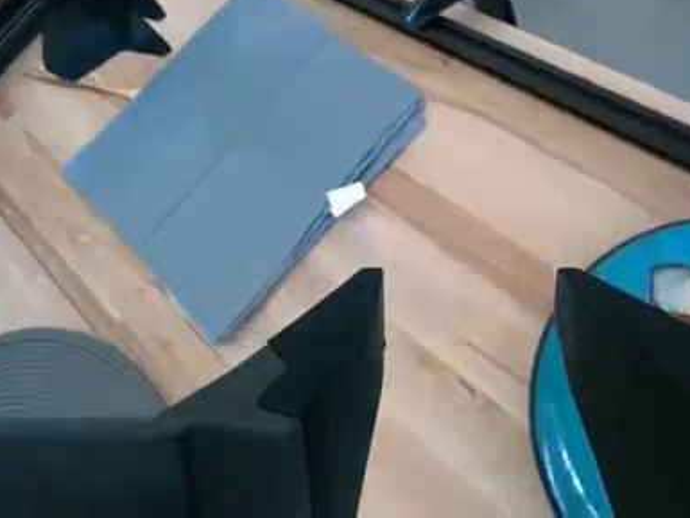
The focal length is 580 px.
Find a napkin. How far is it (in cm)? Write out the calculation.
Pixel: (248, 167)
Edge pixels: (140, 259), (349, 45)
Span in the image = sqrt((349 - 140)^2 + (259 - 45)^2) = 299 px
Real span: about 24.1 cm
Distance = focal length * real span / span in the image = 580 * 24.1 / 299 = 46.7 cm
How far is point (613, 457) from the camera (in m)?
0.08
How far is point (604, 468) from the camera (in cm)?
8.7
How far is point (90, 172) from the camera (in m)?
0.52
